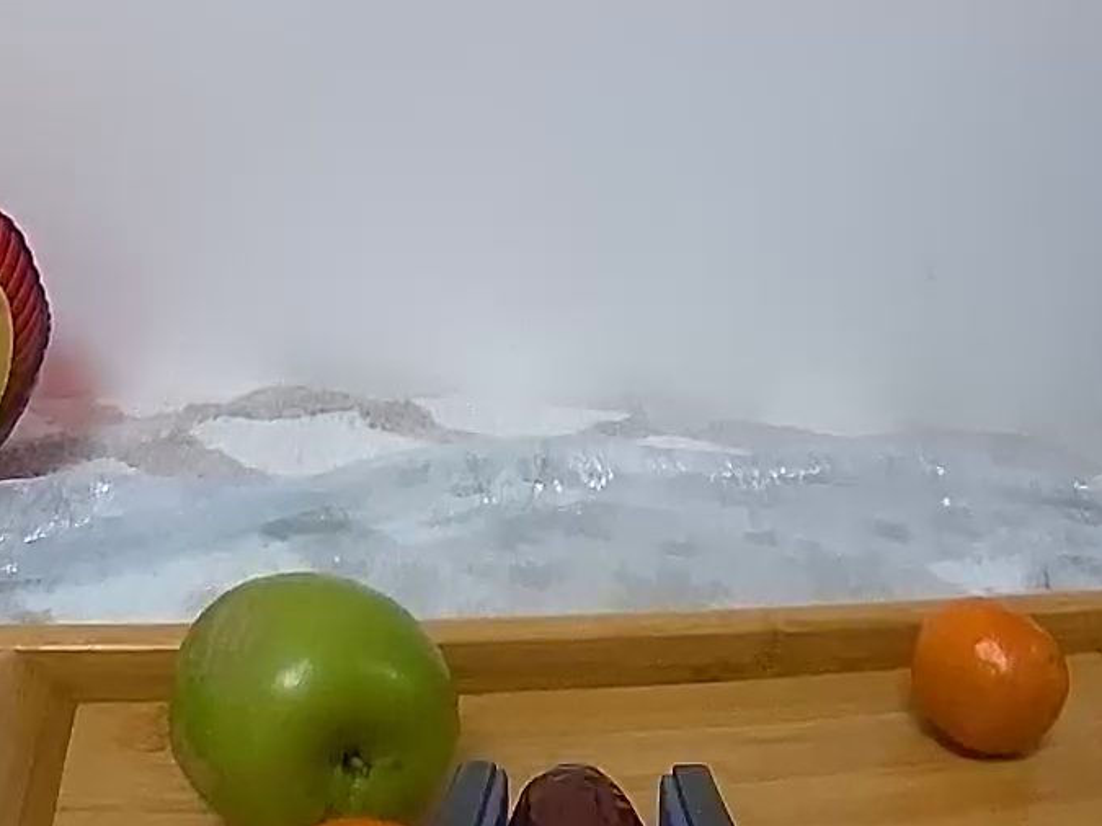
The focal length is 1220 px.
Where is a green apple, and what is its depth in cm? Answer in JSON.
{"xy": [312, 704], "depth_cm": 22.1}
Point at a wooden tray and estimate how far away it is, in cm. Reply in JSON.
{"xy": [30, 763], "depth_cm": 25.1}
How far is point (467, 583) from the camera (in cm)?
39.2
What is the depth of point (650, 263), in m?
0.63
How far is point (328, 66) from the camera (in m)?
0.56
